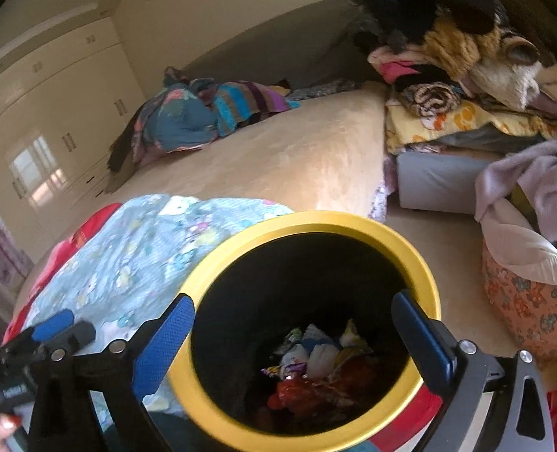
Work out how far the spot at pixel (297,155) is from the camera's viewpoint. approximately 0.572 m
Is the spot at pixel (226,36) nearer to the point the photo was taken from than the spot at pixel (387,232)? no
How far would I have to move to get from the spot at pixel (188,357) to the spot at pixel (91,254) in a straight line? approximately 0.600 m
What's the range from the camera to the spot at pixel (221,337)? approximately 0.286 m
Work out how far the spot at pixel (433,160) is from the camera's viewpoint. approximately 0.700 m
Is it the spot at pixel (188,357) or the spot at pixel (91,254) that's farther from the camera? the spot at pixel (91,254)
